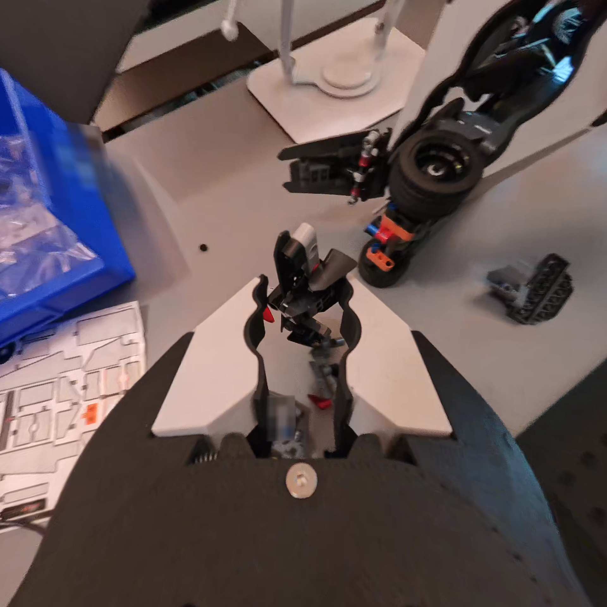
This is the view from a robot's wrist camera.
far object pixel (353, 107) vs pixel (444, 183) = pixel (353, 107)
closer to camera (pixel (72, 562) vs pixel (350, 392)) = pixel (72, 562)
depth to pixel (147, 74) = 352 millimetres
